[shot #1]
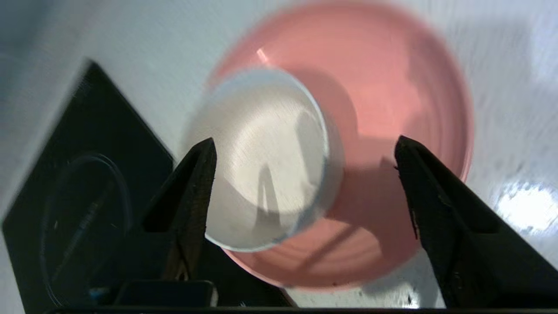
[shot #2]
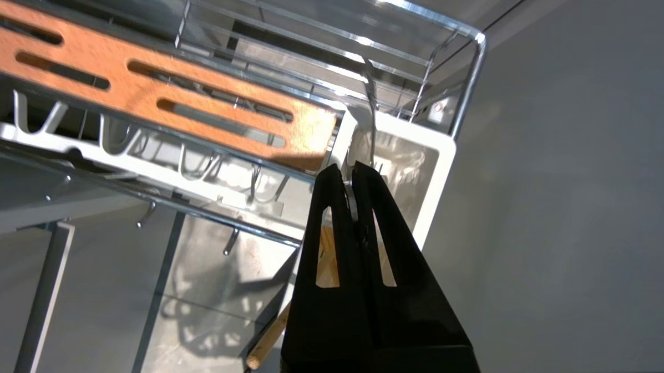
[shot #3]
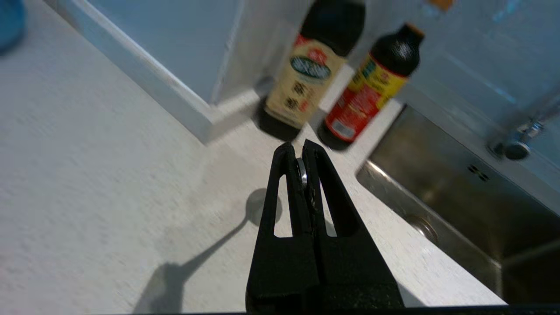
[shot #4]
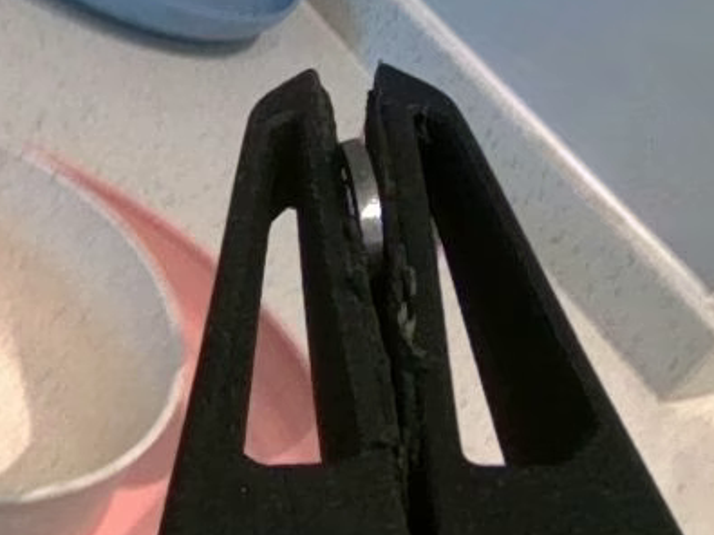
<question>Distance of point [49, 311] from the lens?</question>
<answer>296 mm.</answer>
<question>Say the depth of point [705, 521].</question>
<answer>452 mm.</answer>
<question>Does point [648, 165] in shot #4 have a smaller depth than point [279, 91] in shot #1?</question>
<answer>No.</answer>
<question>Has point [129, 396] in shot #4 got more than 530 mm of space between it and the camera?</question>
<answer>No.</answer>
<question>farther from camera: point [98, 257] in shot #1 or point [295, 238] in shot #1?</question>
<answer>Point [98, 257] in shot #1.</answer>
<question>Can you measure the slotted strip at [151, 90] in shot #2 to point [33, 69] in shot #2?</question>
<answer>82 mm.</answer>
